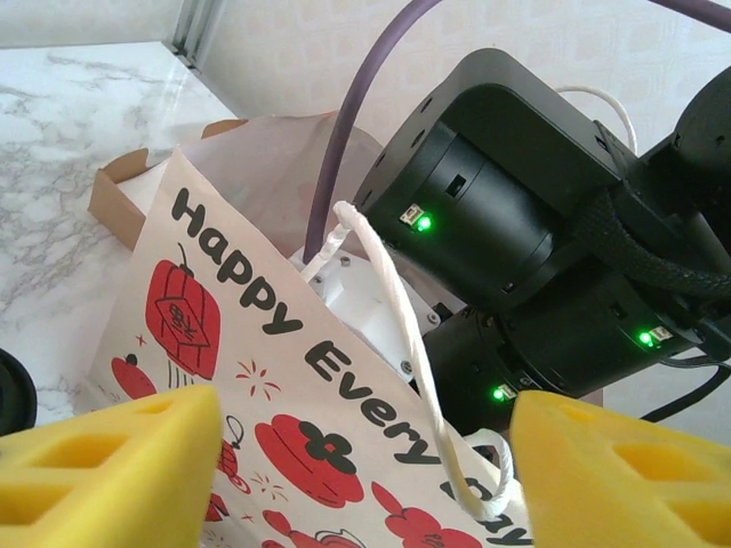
Please say if the paper bag located at [230, 331] is on the left or right of the tool.
A) left
B) right
A
How far in the gripper's pointing direction does the paper bag located at [230, 331] lie beyond the fingertips?
A) 7.7cm
B) 30.2cm
C) 15.2cm
D) 59.8cm
A
